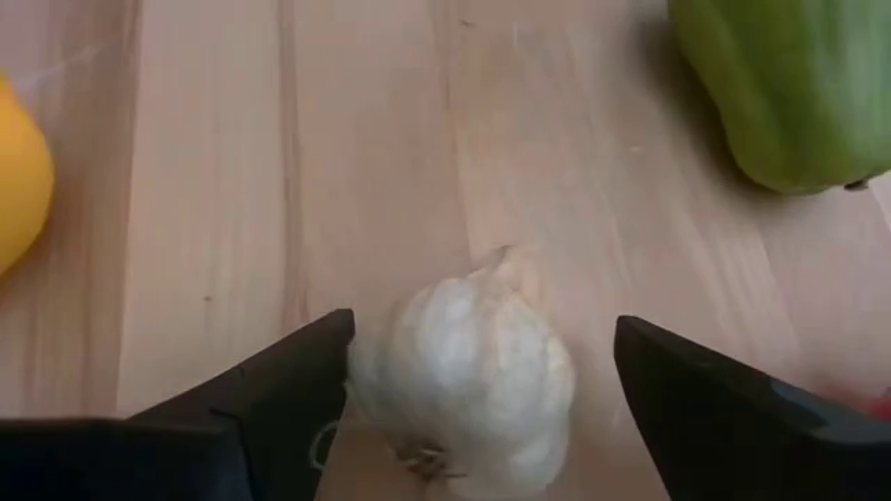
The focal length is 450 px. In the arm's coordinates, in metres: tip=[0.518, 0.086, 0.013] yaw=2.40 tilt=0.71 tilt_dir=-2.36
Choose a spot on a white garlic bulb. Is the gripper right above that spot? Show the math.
White garlic bulb: pixel (474, 369)
Where the gripper would land: (491, 328)
Offset right in the picture ≈ -0.006 m
Offset up in the picture ≈ -0.011 m
Picture right, in the arm's axes = (cos(yaw), sin(yaw)) = (cos(2.40), sin(2.40)) = (-0.737, 0.675)
Picture up, in the arm's axes = (-sin(yaw), cos(yaw)) = (-0.675, -0.737)
Move = offset right * picture right + offset up * picture up = -0.006 * (-0.737, 0.675) + (-0.011) * (-0.675, -0.737) = (0.012, 0.004) m
Target = tip + move = (0.518, 0.086) + (0.012, 0.004) = (0.530, 0.090) m
Distance to move = sqrt(0.012^2 + 0.004^2) = 0.013 m
Lined up (within 0.02 m)? 0.013 < 0.02, so yes
